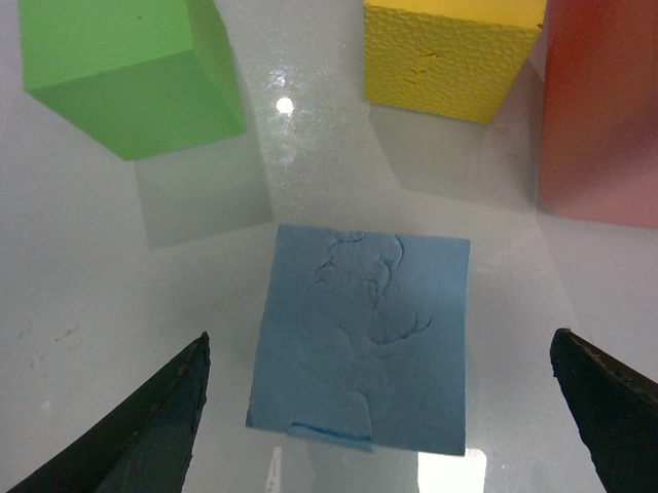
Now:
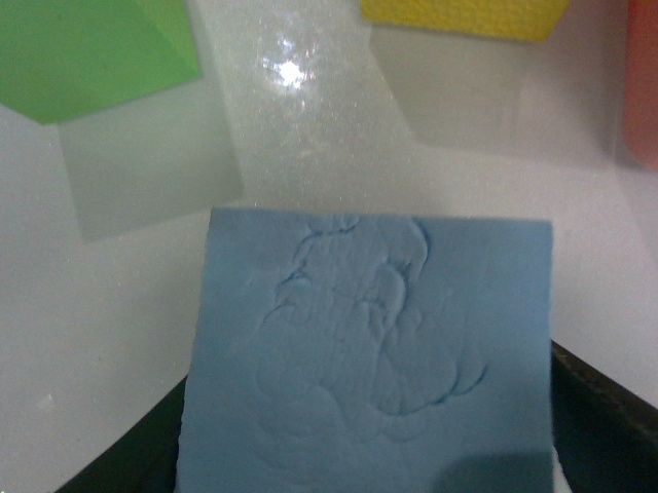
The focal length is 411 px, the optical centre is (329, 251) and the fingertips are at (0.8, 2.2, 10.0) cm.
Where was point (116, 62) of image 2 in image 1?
[192, 122]
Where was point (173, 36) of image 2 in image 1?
[233, 107]
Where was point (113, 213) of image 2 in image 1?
[174, 227]
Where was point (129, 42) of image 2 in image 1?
[205, 111]
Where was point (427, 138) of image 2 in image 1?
[407, 185]
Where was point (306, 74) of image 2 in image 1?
[322, 135]
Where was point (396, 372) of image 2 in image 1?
[382, 320]
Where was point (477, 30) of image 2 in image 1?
[444, 113]
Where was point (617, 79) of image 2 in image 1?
[537, 152]
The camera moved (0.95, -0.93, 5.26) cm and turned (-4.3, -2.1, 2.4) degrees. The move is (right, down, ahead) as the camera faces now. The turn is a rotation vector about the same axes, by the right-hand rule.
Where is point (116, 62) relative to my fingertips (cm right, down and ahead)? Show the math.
Match in image 1: (192, 122)
Lens distortion: small
With the camera's turn undone = (192, 122) rotated by (4.3, 2.1, -2.4) degrees = (199, 95)
Disparity in x = 199 − 116 = 83 px
Pixels from centre = 199 − 329 = -130 px
Depth = (focal length × move right − pixels from centre × move ahead) / disparity = (411 × 0.95 − (-130) × 5.26) / 83 = (390.45 − (-683.8)) / 83 = 1074.25 / 83 = 12.9 cm
Right of the camera = (x − centre x) × depth / focal length = (116 − 329) × 12.9 / 411 = -6.7 cm
Down from the camera = (y − centre y) × depth / focal length = (62 − 251) × 12.9 / 411 = -5.9 cm
From the fingertips = (right, down, depth) − fingertips = (-6.7, -5.9, 12.9) − (0.8, 2.2, 10.0) = (-7.5, -8.1, 2.9) cm
Between the fingers? no
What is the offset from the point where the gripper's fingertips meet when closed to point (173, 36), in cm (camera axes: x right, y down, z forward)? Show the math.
Match in image 1: (233, 107)
Lens distortion: small
With the camera's turn undone = (233, 107) rotated by (4.3, 2.1, -2.4) degrees = (239, 77)
Disparity in x = 239 − 173 = 66 px
Pixels from centre = 239 − 329 = -90 px
Depth = (focal length × move right − pixels from centre × move ahead) / disparity = (411 × 0.95 − (-90) × 5.26) / 66 = (390.45 − (-473.4)) / 66 = 863.85 / 66 = 13.1 cm
Right of the camera ≈ -5.1 cm
Down from the camera ≈ -7.0 cm
From the fingertips = (right, down, depth) − fingertips = (-5.1, -7.0, 13.1) − (0.8, 2.2, 10.0) = (-5.9, -9.2, 3.1) cm
Between the fingers? no
